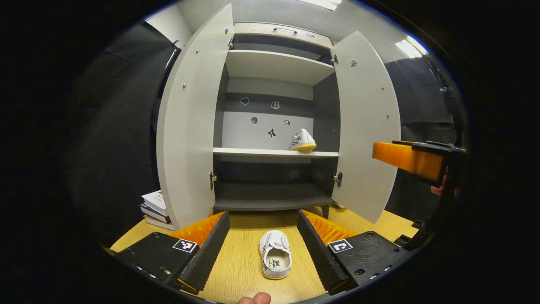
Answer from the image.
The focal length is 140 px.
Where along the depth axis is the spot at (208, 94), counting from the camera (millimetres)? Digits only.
288
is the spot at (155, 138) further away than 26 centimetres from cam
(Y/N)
Y.
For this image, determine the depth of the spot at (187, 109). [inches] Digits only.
7.8
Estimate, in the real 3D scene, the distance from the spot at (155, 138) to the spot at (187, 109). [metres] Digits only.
0.728
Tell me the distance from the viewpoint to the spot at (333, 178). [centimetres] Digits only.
46.9
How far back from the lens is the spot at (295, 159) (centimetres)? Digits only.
67.0
